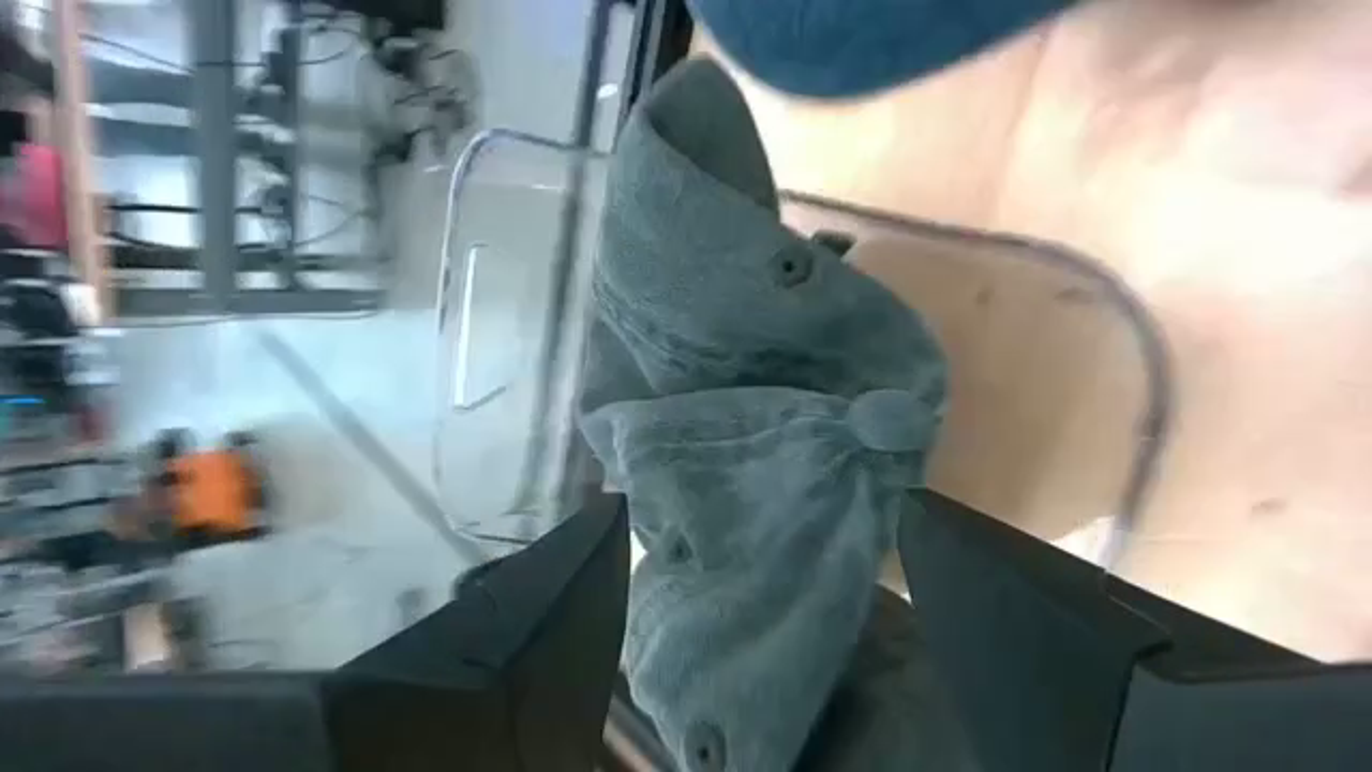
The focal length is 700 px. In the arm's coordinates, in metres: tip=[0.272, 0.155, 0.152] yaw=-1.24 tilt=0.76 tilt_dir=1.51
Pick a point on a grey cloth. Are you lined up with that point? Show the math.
Grey cloth: at (768, 376)
Going straight down, the gripper lands at: (858, 480)
Offset right in the image ≈ -0.025 m
Offset up in the image ≈ 0.018 m
Image right, in the arm's axes = (cos(yaw), sin(yaw)) = (cos(-1.24), sin(-1.24)) = (0.325, -0.946)
Image up, in the arm's axes = (-sin(yaw), cos(yaw)) = (0.946, 0.325)
Move = offset right · image right + offset up · image up = -0.025 · (0.325, -0.946) + 0.018 · (0.946, 0.325) = (0.009, 0.030) m
Target = tip + move = (0.272, 0.155) + (0.009, 0.030) = (0.281, 0.185) m
Distance to move = √(0.009² + 0.030²) = 0.031 m
Lined up (within 0.02 m)? 0.031 ≥ 0.02, so no
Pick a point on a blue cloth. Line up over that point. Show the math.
Blue cloth: at (817, 46)
Going straight down, the gripper lands at: (858, 480)
Offset right in the image ≈ -0.076 m
Offset up in the image ≈ 0.134 m
Image right, in the arm's axes = (cos(yaw), sin(yaw)) = (cos(-1.24), sin(-1.24)) = (0.325, -0.946)
Image up, in the arm's axes = (-sin(yaw), cos(yaw)) = (0.946, 0.325)
Move = offset right · image right + offset up · image up = -0.076 · (0.325, -0.946) + 0.134 · (0.946, 0.325) = (0.102, 0.115) m
Target = tip + move = (0.272, 0.155) + (0.102, 0.115) = (0.374, 0.270) m
Distance to move = √(0.102² + 0.115²) = 0.154 m
Lined up before moving (within 0.02 m)? 0.154 ≥ 0.02, so no
